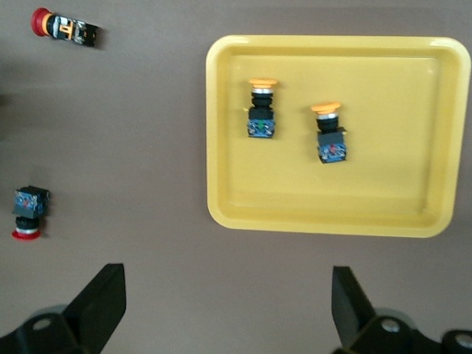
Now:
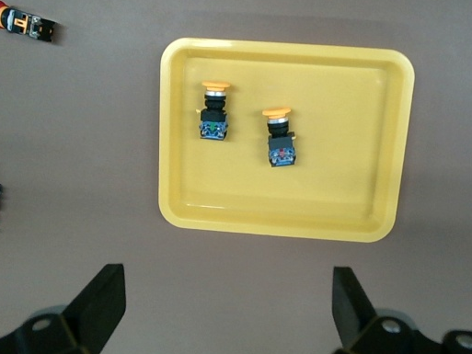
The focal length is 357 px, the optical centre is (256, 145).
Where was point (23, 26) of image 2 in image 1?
[68, 32]
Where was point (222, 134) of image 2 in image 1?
[270, 132]
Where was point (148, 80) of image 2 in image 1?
[192, 80]
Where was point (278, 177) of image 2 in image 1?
[329, 173]
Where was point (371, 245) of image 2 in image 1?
[426, 240]
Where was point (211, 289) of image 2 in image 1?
[261, 289]
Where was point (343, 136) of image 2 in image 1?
[395, 129]
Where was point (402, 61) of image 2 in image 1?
[457, 48]
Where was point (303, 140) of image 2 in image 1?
[353, 135]
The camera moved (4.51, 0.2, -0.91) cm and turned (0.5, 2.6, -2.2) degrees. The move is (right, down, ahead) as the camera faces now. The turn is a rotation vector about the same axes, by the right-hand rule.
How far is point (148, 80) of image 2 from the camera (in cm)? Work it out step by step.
In image 1: (192, 80)
Lens distortion: small
With the camera's turn undone = (192, 80) rotated by (-0.5, -2.6, 2.2) degrees = (178, 80)
Parallax in x = 178 - 148 = 30 px
Pixels from centre = 178 - 256 = -78 px
Depth = (focal length × move right - pixels from centre × move ahead) / parallax = (357 × 4.51 - (-78) × (-0.91)) / 30 = (1610.07 - 70.98) / 30 = 1539.09 / 30 = 51.3 cm
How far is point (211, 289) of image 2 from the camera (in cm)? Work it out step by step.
In image 1: (261, 289)
Lens distortion: small
With the camera's turn undone = (261, 289) rotated by (-0.5, -2.6, 2.2) degrees = (239, 293)
Parallax in x = 239 - 211 = 28 px
Pixels from centre = 239 - 256 = -17 px
Depth = (focal length × move right - pixels from centre × move ahead) / parallax = (357 × 4.51 - (-17) × (-0.91)) / 28 = (1610.07 - 15.47) / 28 = 1594.6 / 28 = 56.9 cm
